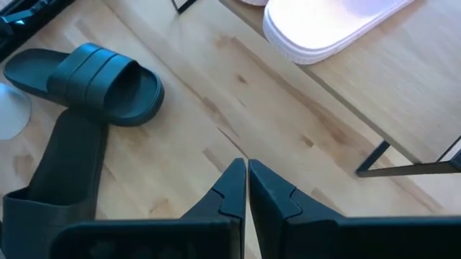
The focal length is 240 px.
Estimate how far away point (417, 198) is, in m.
0.323
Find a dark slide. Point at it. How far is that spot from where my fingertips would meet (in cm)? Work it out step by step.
Where the fingertips would meet: pixel (253, 169), depth: about 10.9 cm
Dark slide: pixel (90, 79), depth: about 33.7 cm
Ahead = object depth - fingertip depth = 33.7 - 10.9 = 22.8 cm
Right of the fingertips: about -21.1 cm
Down from the fingertips: about -9.1 cm
Distance = sqrt(ahead^2 + right^2 + down^2) = sqrt(22.8^2 + (-21.1)^2 + (-9.1)^2) = 32.4 cm
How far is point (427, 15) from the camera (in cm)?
22.5
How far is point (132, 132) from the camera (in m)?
0.388
